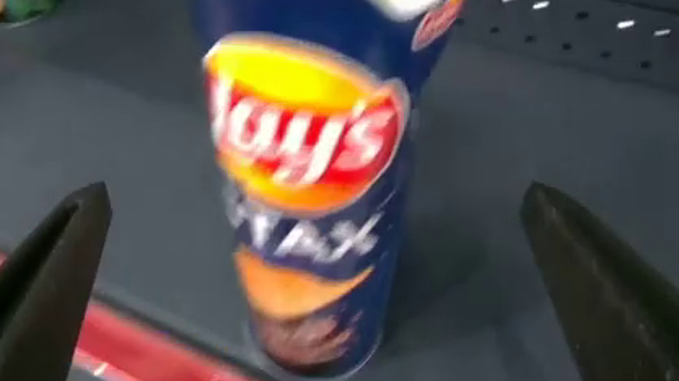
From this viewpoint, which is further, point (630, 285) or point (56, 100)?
point (56, 100)

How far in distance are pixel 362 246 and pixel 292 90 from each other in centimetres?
6.4

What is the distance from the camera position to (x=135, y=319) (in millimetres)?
254

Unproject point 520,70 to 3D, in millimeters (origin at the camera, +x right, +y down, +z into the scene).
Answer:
(128, -84, 407)

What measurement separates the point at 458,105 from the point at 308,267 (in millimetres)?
250

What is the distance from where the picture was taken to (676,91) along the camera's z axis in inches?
15.76

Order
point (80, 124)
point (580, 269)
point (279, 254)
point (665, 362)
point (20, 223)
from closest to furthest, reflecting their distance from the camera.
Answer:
point (665, 362) → point (580, 269) → point (279, 254) → point (20, 223) → point (80, 124)

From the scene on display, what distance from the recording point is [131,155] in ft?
1.076

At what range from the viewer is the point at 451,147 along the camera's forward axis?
1.150ft

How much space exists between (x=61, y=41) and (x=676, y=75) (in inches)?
17.39

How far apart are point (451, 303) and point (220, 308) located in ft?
0.380

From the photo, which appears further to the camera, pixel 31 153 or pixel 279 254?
pixel 31 153

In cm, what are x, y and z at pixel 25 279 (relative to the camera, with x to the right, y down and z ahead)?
(-5.4, 1.5, 8.5)

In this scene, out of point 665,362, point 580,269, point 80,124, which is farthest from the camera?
point 80,124

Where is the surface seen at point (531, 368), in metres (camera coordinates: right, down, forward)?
(0.088, 0.083, 0.255)

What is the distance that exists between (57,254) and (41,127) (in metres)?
0.293

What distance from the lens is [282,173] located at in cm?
12.2

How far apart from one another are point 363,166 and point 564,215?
0.138 feet

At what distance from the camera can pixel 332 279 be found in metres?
0.163

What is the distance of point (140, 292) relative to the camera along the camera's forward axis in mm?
263

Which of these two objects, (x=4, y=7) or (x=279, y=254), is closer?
(x=279, y=254)

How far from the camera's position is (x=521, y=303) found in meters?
0.278

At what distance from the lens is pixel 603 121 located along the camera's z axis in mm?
377
